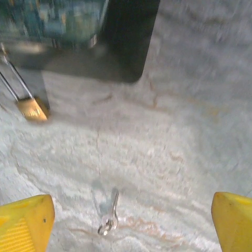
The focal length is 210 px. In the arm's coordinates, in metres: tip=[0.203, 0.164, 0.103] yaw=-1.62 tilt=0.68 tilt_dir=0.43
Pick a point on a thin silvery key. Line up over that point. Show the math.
Thin silvery key: pixel (110, 218)
Where the gripper would land: (169, 181)
Gap right in the picture: about -0.056 m
Gap up in the picture: about -0.034 m
Picture right, in the arm's axes = (cos(yaw), sin(yaw)) = (cos(-1.62), sin(-1.62)) = (-0.049, -0.999)
Picture up, in the arm's axes = (-sin(yaw), cos(yaw)) = (0.999, -0.049)
Move = gap right * picture right + gap up * picture up = -0.056 * (-0.049, -0.999) + (-0.034) * (0.999, -0.049) = (-0.031, 0.058) m
Target = tip + move = (0.203, 0.164) + (-0.031, 0.058) = (0.172, 0.222) m
Distance to move = sqrt((-0.031)^2 + 0.058^2) = 0.066 m
Already lined up (within 0.02 m)? 0.066 >= 0.02, so no
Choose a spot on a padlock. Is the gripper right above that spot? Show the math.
Padlock: pixel (31, 109)
Where the gripper would land: (169, 181)
Gap right in the picture: about -0.133 m
Gap up in the picture: about 0.073 m
Picture right, in the arm's axes = (cos(yaw), sin(yaw)) = (cos(-1.62), sin(-1.62)) = (-0.049, -0.999)
Picture up, in the arm's axes = (-sin(yaw), cos(yaw)) = (0.999, -0.049)
Move = gap right * picture right + gap up * picture up = -0.133 * (-0.049, -0.999) + 0.073 * (0.999, -0.049) = (0.079, 0.129) m
Target = tip + move = (0.203, 0.164) + (0.079, 0.129) = (0.282, 0.293) m
Distance to move = sqrt(0.079^2 + 0.129^2) = 0.151 m
Lined up (within 0.02 m)? 0.151 >= 0.02, so no
